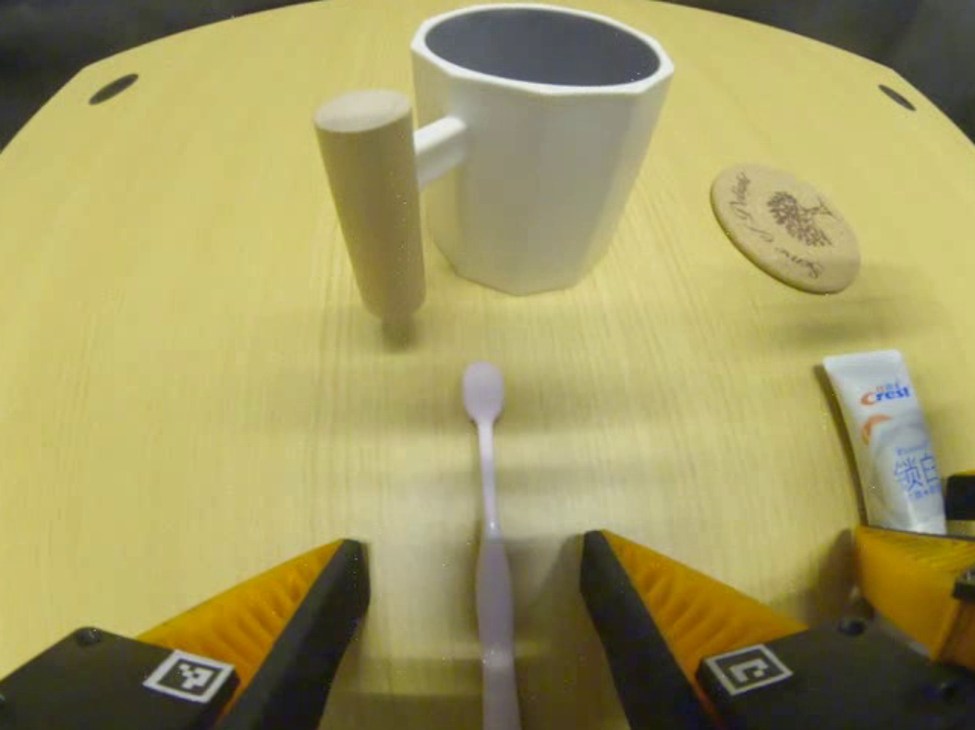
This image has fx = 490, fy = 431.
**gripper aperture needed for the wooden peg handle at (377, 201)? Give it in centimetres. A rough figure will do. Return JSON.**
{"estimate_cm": 2}

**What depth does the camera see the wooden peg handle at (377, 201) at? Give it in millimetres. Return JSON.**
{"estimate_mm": 121}

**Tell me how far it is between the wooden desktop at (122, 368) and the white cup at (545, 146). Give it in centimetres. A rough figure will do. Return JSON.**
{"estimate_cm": 21}

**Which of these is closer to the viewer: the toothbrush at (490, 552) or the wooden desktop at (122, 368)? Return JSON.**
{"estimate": "toothbrush"}

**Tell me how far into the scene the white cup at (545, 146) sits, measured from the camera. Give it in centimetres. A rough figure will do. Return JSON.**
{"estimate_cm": 13}

